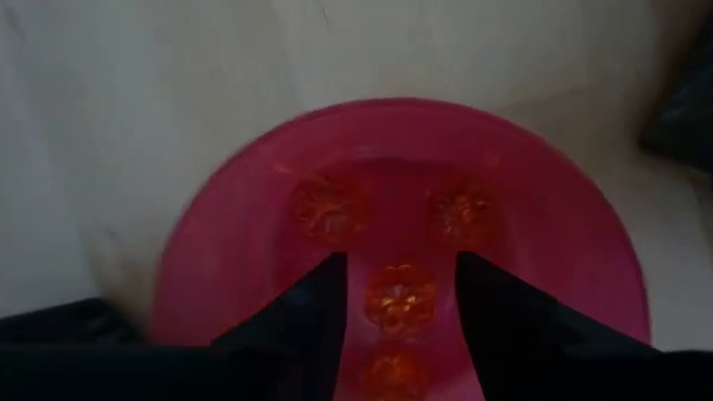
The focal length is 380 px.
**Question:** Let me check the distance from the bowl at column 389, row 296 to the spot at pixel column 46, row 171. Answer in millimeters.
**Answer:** 130

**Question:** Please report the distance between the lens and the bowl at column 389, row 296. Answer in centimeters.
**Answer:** 13.2

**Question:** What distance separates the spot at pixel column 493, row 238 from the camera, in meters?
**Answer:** 0.128

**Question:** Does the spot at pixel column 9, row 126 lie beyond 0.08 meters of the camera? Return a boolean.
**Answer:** true

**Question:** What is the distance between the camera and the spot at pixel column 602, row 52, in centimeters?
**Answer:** 12.1

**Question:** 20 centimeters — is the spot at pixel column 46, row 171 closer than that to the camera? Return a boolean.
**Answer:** true

